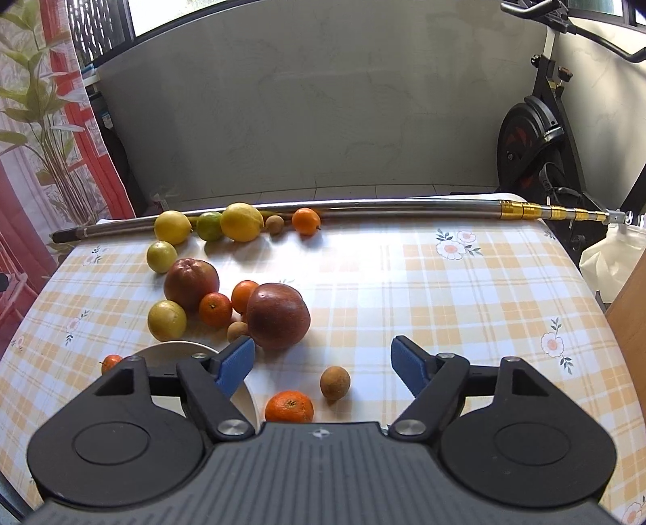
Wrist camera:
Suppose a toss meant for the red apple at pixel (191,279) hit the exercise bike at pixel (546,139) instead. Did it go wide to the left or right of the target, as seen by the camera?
right
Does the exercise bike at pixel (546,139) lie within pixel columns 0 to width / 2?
no
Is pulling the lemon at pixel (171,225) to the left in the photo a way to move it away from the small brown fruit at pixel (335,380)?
yes
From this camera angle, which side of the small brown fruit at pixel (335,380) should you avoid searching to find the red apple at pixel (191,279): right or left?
right
